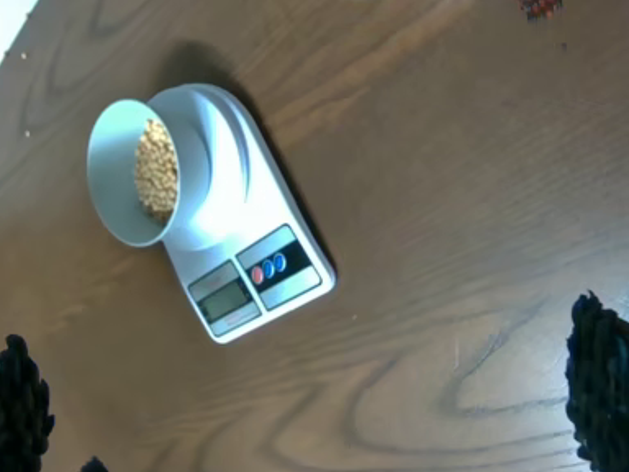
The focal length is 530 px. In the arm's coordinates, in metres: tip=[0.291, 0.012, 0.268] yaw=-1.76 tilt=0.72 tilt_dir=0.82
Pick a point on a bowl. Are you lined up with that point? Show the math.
Bowl: at (118, 128)
Going straight down, the gripper lands at: (567, 216)
Error right in the image: about -0.337 m
Error up in the image: about 0.056 m
Image right, in the arm's axes = (cos(yaw), sin(yaw)) = (cos(-1.76), sin(-1.76)) = (-0.188, -0.982)
Image up, in the arm's axes = (-sin(yaw), cos(yaw)) = (0.982, -0.188)
Move = error right * image right + error up * image up = -0.337 * (-0.188, -0.982) + 0.056 * (0.982, -0.188) = (0.118, 0.320) m
Goal = tip + move = (0.291, 0.012) + (0.118, 0.320) = (0.409, 0.332) m
Distance to move = sqrt(0.118^2 + 0.320^2) = 0.341 m
Lined up (within 0.02 m)? 0.341 >= 0.02, so no
